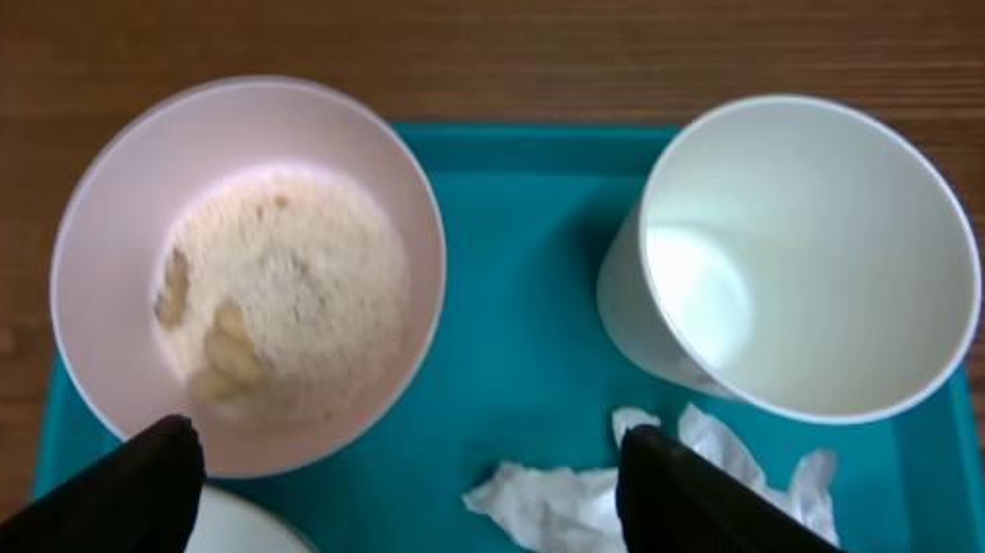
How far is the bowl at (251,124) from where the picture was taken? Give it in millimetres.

The distance between the lens and the bowl at (251,124) is 210 mm.

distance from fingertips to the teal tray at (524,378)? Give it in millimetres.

The gap between the jaw tips and the teal tray at (524,378) is about 134 mm.

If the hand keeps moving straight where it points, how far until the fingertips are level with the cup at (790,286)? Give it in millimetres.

Along the gripper's pointing direction, the cup at (790,286) lies ahead of the fingertips by 100 mm.

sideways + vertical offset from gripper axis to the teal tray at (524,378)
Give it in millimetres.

The alignment correction needed for the teal tray at (524,378) in the tool frame is 40 mm right and 73 mm down.

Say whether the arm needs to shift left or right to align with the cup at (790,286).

From the hand's current position, the cup at (790,286) is to the right.

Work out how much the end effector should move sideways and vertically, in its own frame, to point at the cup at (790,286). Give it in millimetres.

The in-plane displacement from the gripper axis to the cup at (790,286) amounts to 119 mm right and 32 mm down.

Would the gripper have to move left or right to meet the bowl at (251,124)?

The lateral correction needed for the bowl at (251,124) is to the left.

